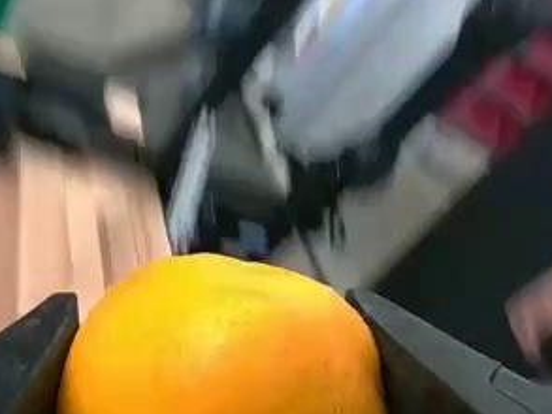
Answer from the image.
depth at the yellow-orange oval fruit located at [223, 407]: 7.5 centimeters
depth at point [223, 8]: 66.7 centimeters
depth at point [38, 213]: 59.1 centimeters
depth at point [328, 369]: 8.2 centimeters
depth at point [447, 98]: 84.2 centimeters
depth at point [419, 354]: 8.3 centimeters
